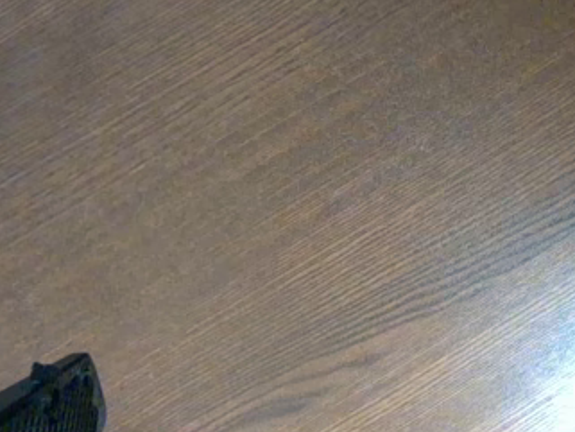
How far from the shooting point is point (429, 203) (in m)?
0.336

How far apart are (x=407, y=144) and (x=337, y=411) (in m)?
0.161

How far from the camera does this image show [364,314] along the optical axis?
0.342 m

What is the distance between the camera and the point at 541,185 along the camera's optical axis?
0.328 meters

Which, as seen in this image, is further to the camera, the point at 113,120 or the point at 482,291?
the point at 113,120

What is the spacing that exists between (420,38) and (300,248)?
14.4 centimetres

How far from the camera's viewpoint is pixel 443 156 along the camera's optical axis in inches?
13.18

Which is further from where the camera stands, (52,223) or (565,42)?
(52,223)

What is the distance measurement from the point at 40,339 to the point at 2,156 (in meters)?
0.108

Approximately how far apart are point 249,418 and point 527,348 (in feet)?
0.546

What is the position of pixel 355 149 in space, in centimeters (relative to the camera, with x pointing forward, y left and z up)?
(34.1, -4.1, 3.9)

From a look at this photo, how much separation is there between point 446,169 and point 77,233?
219mm

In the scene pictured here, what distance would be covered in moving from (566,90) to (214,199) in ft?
0.725

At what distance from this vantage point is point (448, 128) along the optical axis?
1.097 feet

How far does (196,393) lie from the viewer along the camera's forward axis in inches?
13.96

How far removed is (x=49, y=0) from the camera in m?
0.362

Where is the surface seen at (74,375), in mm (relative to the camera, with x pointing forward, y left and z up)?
(98, 32, -24)

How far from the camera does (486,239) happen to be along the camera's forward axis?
0.332 m

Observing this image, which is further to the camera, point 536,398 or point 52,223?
point 52,223

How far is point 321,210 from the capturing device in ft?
1.130

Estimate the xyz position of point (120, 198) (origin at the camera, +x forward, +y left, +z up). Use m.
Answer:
(0.358, 0.095, 0.011)
